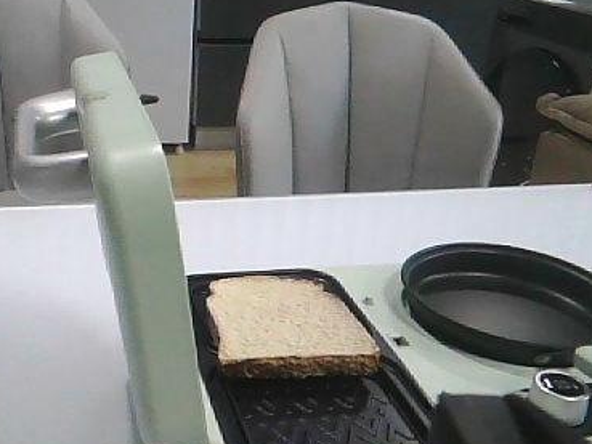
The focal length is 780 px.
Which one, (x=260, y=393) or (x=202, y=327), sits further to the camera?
(x=202, y=327)

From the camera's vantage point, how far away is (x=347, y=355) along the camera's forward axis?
1.666 ft

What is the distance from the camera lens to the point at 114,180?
0.322m

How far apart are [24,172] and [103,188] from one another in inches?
2.32

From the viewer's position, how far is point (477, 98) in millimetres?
1421

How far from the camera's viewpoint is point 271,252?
2.702ft

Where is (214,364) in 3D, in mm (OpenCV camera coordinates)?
(-53, 93, 508)

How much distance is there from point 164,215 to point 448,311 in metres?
0.348

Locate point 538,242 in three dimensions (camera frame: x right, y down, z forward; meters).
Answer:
(0.268, 0.024, 0.914)

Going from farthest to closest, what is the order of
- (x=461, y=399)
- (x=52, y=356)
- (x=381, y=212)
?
(x=381, y=212), (x=52, y=356), (x=461, y=399)

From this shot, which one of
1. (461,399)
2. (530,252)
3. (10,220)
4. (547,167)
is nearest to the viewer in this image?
(461,399)

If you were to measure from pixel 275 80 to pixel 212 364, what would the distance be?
3.077ft

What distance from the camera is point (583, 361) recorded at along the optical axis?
1.650ft

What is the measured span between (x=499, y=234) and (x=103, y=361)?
1.669 ft

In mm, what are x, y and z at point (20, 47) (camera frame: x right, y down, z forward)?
(-580, -369, 1629)

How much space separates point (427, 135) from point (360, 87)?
0.493 ft

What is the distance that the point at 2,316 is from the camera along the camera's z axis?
2.150 feet

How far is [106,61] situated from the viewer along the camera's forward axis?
491 mm

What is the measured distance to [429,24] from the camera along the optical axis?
148.2 centimetres

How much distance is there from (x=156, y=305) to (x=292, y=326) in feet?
0.697

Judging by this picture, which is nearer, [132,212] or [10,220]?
[132,212]

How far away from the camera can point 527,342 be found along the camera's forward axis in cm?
54.0

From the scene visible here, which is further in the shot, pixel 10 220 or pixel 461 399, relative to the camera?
pixel 10 220
